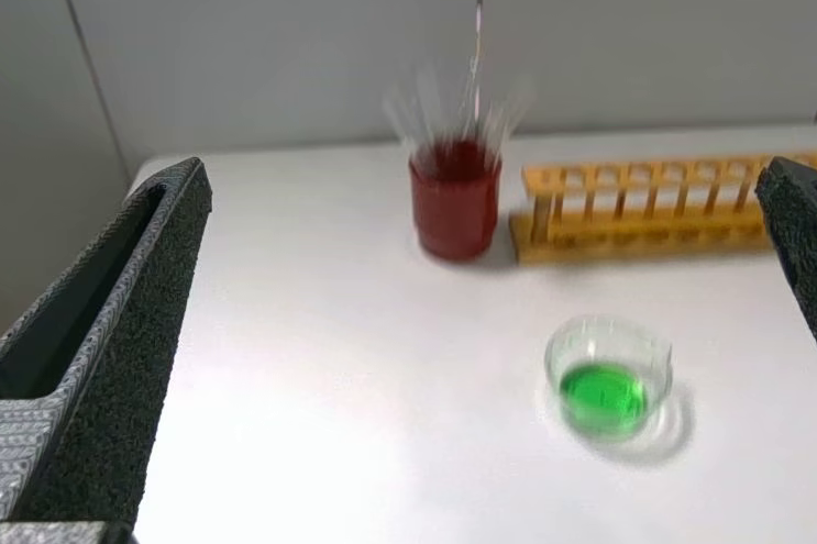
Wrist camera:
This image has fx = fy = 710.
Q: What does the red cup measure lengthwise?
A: 10.7cm
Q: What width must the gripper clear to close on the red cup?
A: 7.2cm
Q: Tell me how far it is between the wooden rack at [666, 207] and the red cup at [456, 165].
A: 20.2cm
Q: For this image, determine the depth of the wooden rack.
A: 66.4cm
